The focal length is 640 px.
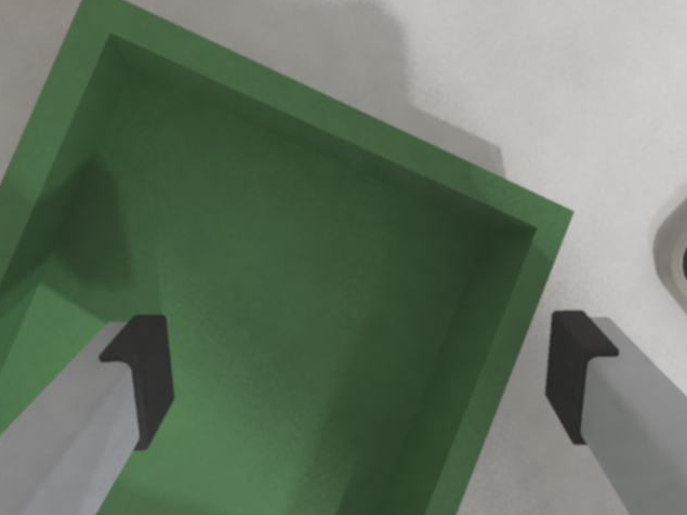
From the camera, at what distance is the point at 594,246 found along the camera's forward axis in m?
0.165

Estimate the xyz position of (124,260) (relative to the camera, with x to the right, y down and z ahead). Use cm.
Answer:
(-4.8, 0.1, 14.2)

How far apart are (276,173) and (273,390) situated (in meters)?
0.050

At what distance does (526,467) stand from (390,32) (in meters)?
0.114

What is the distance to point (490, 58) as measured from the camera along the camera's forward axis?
6.25 inches

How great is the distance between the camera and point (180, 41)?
11.8cm

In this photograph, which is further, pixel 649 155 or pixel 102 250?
pixel 649 155

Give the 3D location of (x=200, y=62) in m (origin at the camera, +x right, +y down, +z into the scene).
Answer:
(-0.026, -0.036, 0.118)

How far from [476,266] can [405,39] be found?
0.057 m

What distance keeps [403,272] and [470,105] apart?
45mm

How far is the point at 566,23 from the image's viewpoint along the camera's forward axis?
16.2 centimetres

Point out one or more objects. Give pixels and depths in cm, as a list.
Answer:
- tray (262, 274): 14.7 cm

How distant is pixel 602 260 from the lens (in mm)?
166

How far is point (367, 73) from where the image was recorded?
15.3cm

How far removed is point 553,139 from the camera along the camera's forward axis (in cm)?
16.2

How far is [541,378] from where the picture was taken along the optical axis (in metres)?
0.164
